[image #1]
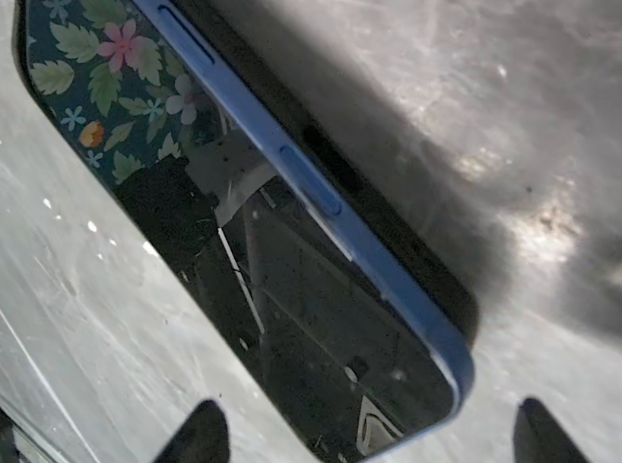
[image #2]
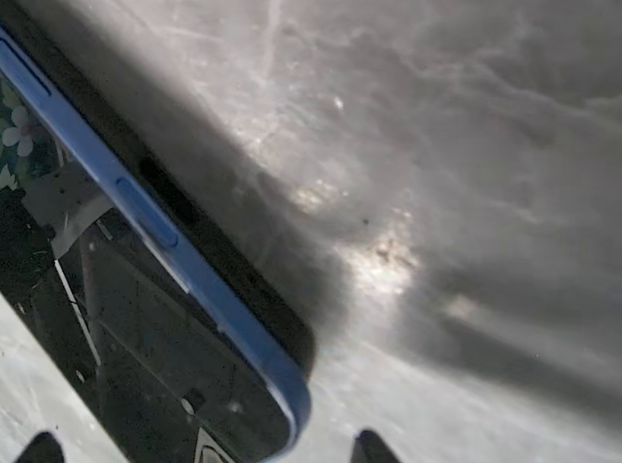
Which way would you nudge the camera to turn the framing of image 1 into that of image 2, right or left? right
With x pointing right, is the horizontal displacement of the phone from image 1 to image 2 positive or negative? negative
